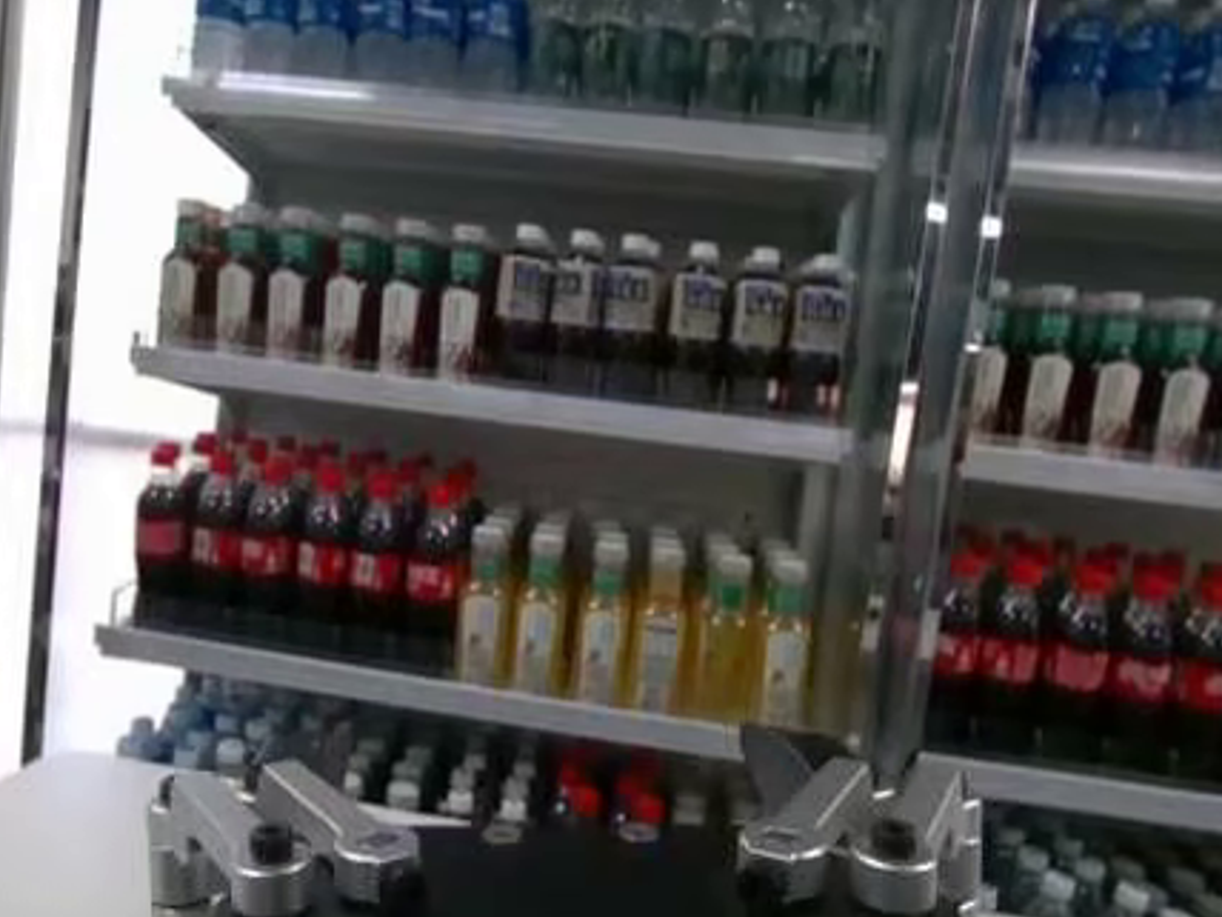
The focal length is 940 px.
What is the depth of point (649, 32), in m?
1.138
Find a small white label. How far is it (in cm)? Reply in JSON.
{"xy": [1117, 378], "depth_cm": 107.5}
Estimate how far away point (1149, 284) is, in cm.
132.1
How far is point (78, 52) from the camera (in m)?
1.045
